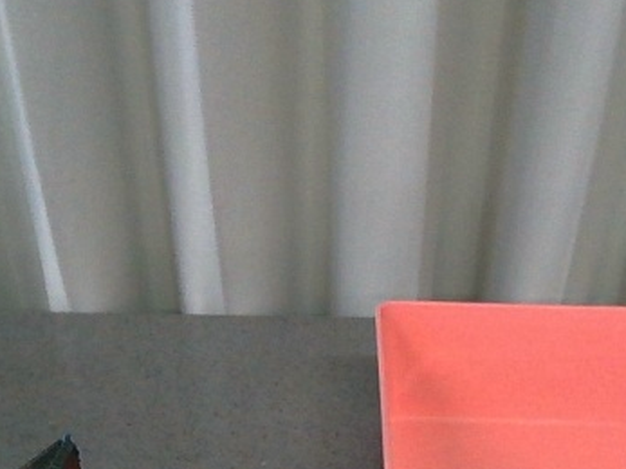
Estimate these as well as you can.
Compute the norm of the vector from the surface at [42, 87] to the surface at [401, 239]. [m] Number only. 0.347
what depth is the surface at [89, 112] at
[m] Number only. 0.664
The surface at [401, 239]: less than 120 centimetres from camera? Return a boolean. true
